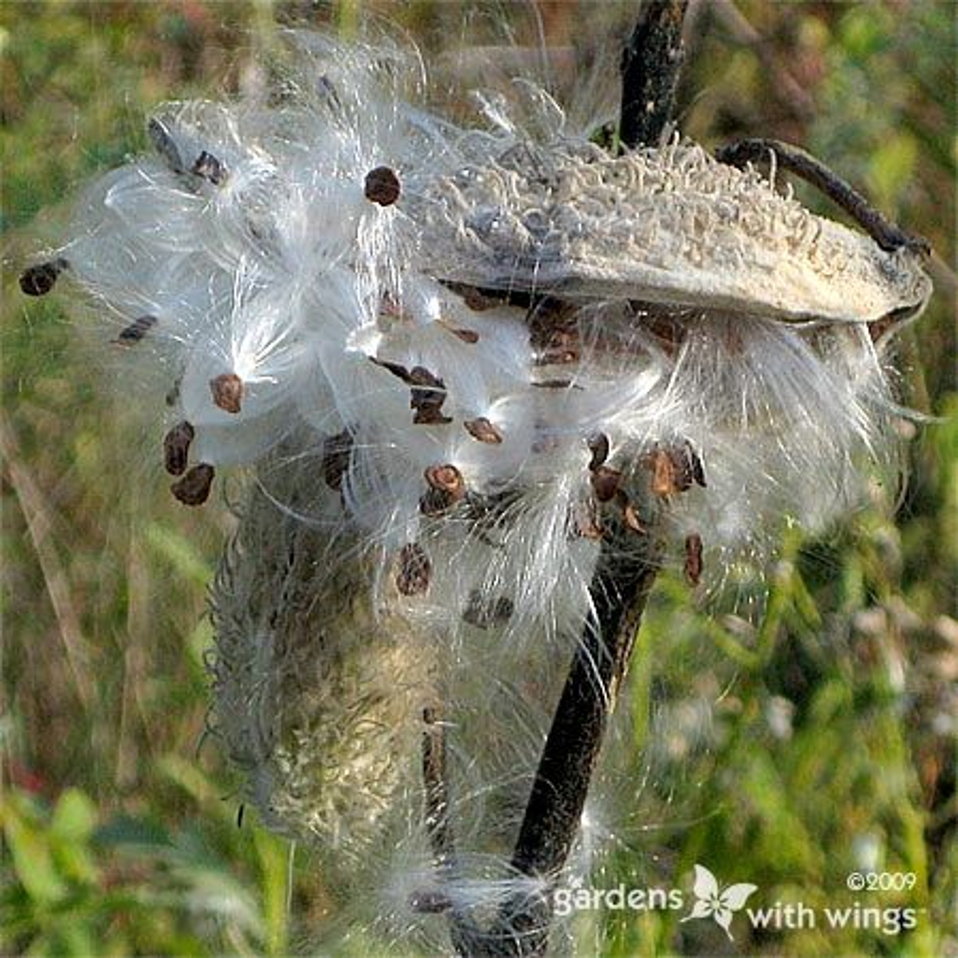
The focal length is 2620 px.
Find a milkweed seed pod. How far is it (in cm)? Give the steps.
Position in the image: (314, 669)
Endpoints: (275, 456), (348, 869)
Apparent size = sqrt((348 - 275)^2 + (869 - 456)^2) = 419 px
Real size ≈ 6.5 cm
Depth = focal length * real size / apparent size = 2620 * 6.5 / 419 = 40.6 cm
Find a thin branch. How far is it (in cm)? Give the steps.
Position in the image: (827, 188)
Endpoints: (733, 143), (929, 252)
Apparent size = sqrt((929 - 733)^2 + (252 - 143)^2) = 224 px
Real size ≈ 3.4 cm
Depth = focal length * real size / apparent size = 2620 * 3.4 / 224 = 39.8 cm
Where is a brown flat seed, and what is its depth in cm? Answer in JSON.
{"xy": [337, 458], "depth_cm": 38.9}
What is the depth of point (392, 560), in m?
0.39
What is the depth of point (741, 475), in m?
0.41
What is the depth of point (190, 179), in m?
0.40
